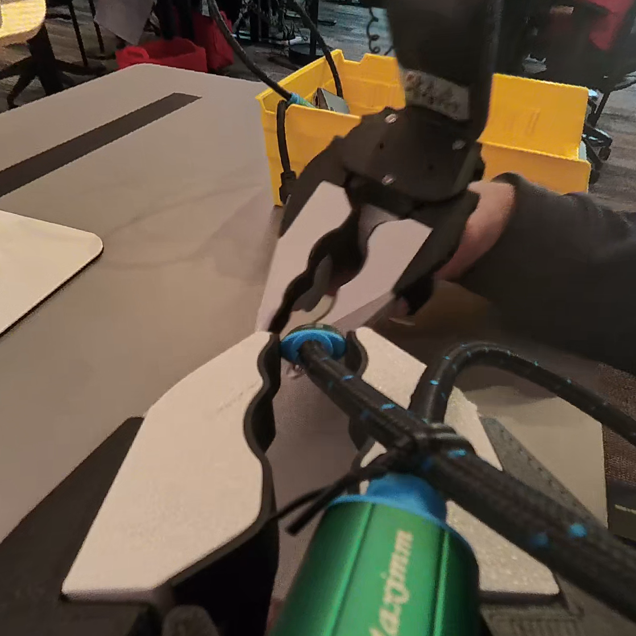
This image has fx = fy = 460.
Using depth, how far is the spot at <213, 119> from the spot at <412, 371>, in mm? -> Approximately 671 mm
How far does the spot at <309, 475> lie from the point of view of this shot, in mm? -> Approximately 254 mm
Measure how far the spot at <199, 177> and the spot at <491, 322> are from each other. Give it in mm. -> Approximately 360 mm
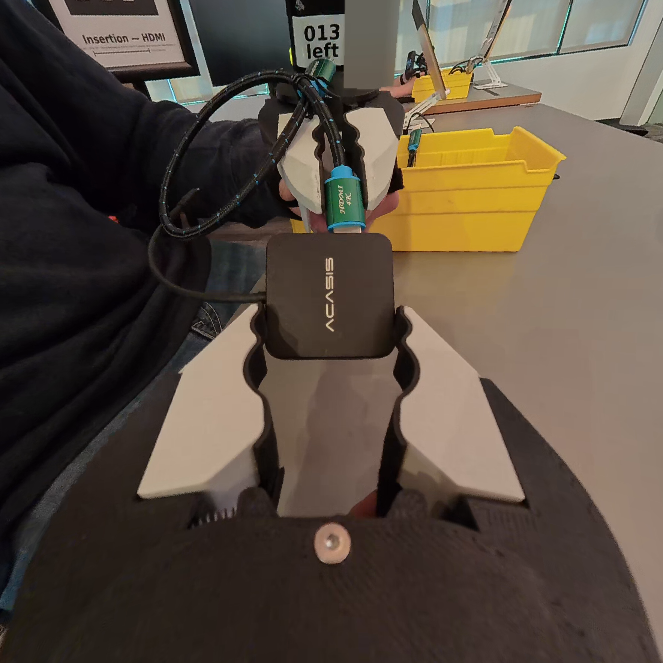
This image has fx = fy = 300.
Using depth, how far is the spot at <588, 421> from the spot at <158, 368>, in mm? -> Approximately 350 mm
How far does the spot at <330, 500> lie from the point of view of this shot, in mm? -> Approximately 173 mm
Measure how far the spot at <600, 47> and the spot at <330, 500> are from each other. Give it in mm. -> Approximately 5740 mm
